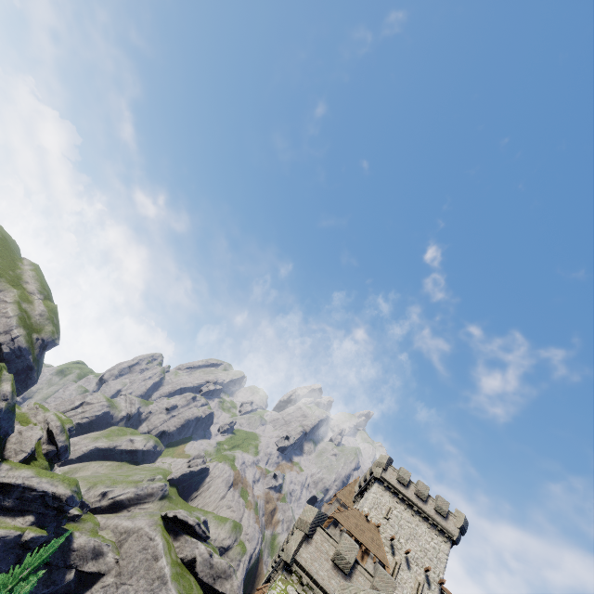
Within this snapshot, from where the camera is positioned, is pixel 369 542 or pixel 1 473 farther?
pixel 1 473

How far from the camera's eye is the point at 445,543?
34.1 metres

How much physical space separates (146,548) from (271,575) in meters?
37.4

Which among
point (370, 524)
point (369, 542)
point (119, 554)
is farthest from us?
point (119, 554)

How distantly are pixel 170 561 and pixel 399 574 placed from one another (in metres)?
39.3

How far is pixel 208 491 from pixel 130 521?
28.2m

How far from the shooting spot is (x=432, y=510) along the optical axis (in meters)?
36.1

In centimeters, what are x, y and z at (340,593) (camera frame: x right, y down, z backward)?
(128, 880, -881)

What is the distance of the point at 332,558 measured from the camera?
2138 centimetres

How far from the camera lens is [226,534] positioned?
222 ft

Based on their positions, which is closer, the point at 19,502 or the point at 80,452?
the point at 19,502

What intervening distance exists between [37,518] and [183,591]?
24583 millimetres

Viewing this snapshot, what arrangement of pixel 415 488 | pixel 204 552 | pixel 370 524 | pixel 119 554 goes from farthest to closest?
pixel 204 552
pixel 119 554
pixel 415 488
pixel 370 524

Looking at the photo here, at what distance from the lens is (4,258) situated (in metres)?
66.6

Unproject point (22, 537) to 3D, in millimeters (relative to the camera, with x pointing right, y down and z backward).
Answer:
(-36043, 31652, -39031)

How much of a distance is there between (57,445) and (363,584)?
54509 mm

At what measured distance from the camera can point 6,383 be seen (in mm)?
42062

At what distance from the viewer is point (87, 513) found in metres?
53.3

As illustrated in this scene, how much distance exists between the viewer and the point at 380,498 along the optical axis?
120 feet

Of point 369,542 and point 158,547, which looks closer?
point 369,542

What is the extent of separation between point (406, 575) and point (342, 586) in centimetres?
3215

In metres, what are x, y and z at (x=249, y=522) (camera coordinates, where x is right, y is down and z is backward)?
(-12.41, 58.45, -77.12)

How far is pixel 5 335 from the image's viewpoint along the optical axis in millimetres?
56969
